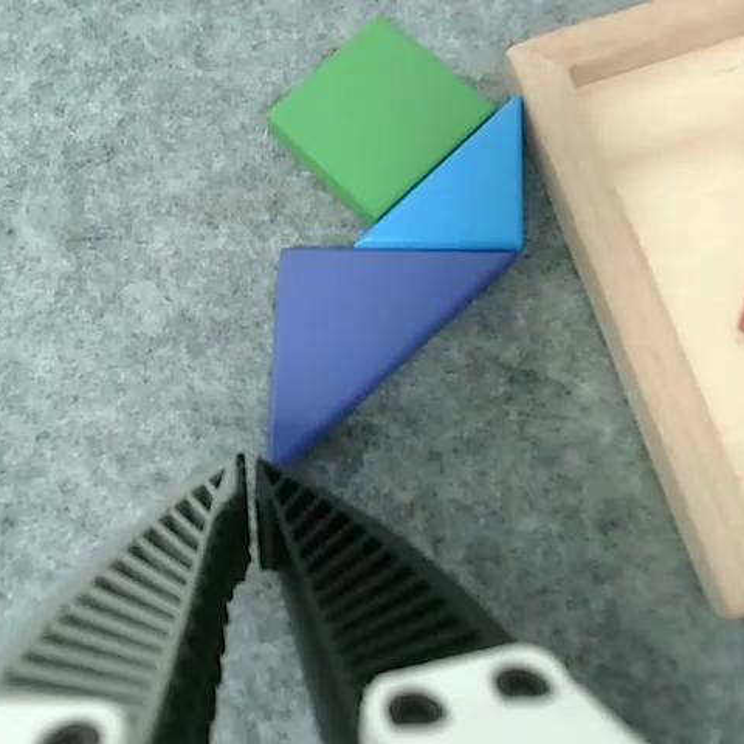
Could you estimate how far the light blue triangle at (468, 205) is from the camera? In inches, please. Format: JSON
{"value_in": 5.6}
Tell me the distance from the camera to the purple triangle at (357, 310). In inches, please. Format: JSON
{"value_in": 5.5}
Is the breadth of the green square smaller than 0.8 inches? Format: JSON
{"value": false}
